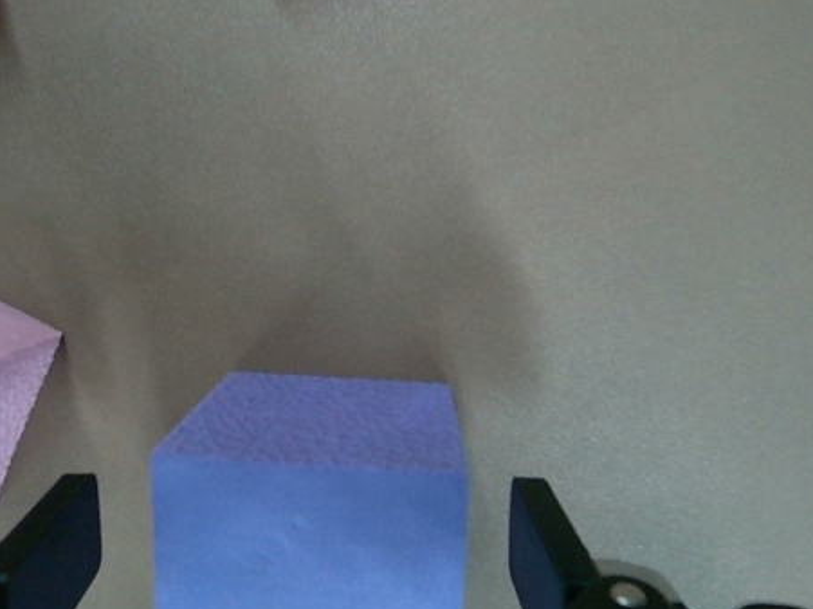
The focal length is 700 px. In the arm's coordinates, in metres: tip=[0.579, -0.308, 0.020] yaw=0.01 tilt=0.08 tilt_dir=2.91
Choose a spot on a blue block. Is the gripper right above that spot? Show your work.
Blue block: pixel (312, 492)
Where the gripper would land: (304, 516)
Gap right in the picture ≈ 0.007 m
Gap up in the picture ≈ 0.021 m
Picture right, in the arm's axes = (cos(yaw), sin(yaw)) = (cos(0.01), sin(0.01)) = (1.000, 0.010)
Picture up, in the arm's axes = (-sin(yaw), cos(yaw)) = (-0.010, 1.000)
Move = gap right × picture right + gap up × picture up = 0.007 × (1.000, 0.010) + 0.021 × (-0.010, 1.000) = (0.007, 0.021) m
New position = tip + move = (0.579, -0.308) + (0.007, 0.021) = (0.586, -0.287) m
Length of the move = √(0.007² + 0.021²) = 0.022 m
Lined up (within 0.02 m)? 0.022 ≥ 0.02, so no
